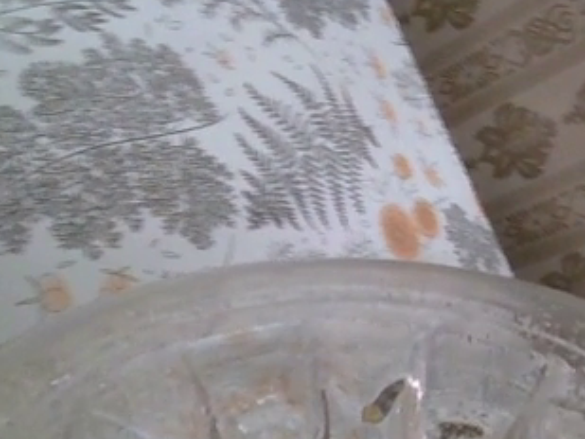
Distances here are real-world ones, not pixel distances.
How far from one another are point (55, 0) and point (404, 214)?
0.827ft

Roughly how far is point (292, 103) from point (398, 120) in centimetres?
11.8

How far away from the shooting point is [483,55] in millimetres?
628

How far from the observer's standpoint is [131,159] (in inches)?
13.09

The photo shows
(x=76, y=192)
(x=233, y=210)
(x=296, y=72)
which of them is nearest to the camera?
(x=76, y=192)

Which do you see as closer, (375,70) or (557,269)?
(375,70)

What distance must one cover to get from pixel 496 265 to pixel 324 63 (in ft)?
0.684

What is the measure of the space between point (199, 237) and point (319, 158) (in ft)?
0.396

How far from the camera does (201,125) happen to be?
1.231ft

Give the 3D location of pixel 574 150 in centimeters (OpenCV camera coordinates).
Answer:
(23.2, -5.6, 60.1)

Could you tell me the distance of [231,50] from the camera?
41.5cm

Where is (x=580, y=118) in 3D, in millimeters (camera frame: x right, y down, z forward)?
(233, -81, 593)

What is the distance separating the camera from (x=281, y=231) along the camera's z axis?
1.278 feet

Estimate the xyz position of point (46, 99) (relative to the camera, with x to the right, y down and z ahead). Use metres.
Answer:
(-0.100, -0.049, 0.311)

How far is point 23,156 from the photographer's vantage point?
0.293m

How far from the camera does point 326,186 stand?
0.434 meters

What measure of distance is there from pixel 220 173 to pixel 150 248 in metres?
0.067

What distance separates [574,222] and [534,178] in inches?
1.96

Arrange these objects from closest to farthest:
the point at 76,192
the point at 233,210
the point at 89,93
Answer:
1. the point at 76,192
2. the point at 89,93
3. the point at 233,210

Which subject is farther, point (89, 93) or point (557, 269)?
point (557, 269)

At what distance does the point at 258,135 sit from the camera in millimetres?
407

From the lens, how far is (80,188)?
0.306 meters
